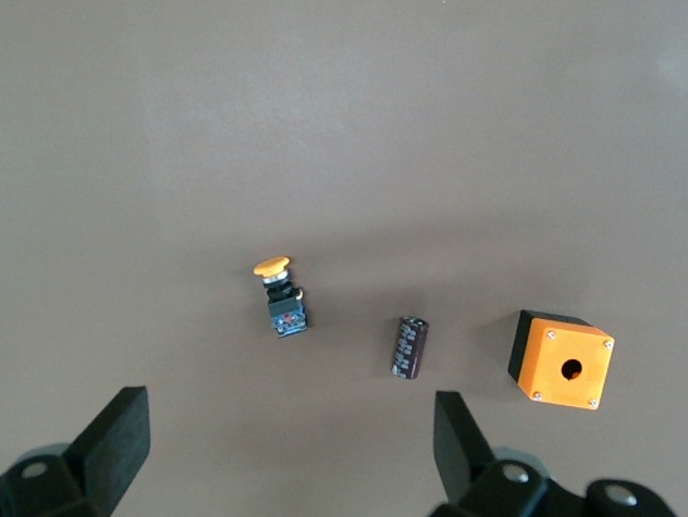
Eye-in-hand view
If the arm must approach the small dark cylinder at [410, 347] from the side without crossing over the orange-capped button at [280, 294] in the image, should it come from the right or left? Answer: right
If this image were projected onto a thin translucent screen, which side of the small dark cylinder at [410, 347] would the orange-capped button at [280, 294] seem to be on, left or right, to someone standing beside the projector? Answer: left
